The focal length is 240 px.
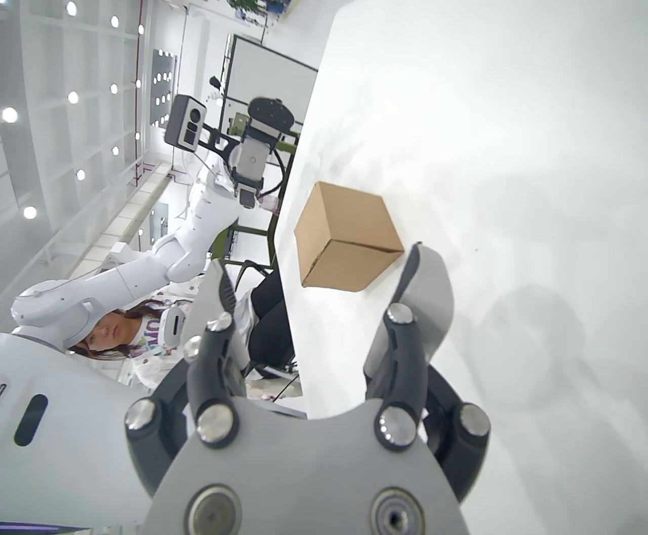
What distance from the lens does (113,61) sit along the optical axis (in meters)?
4.613

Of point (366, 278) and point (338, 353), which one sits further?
point (338, 353)

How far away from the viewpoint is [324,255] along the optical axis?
23.2 centimetres

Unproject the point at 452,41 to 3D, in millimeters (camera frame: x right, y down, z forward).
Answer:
(120, -191, 208)

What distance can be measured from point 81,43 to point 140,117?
1.913 metres

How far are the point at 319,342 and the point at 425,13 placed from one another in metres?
0.449

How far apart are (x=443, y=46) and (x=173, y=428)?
329mm

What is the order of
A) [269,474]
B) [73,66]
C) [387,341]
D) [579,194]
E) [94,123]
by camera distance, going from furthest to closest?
[94,123], [73,66], [579,194], [387,341], [269,474]

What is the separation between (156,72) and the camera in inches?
210.41

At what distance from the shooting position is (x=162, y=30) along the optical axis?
5023 millimetres

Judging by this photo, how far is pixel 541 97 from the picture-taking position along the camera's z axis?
5.45 inches

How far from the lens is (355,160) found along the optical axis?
1.170ft

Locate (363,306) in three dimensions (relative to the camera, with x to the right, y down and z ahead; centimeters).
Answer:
(5.3, 6.7, 29.7)

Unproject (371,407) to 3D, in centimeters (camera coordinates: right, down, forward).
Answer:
(1.3, 4.1, 6.2)

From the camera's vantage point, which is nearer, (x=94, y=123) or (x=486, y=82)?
(x=486, y=82)

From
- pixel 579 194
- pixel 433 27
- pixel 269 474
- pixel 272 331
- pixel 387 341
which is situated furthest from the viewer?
pixel 272 331

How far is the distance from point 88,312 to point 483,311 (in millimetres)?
702

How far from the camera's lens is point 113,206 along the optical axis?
5364 millimetres

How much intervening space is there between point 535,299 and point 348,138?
0.338m

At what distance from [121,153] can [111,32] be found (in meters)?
2.424

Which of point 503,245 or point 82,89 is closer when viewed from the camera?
point 503,245

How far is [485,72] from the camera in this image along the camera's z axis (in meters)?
0.176

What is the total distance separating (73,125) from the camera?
13.369ft
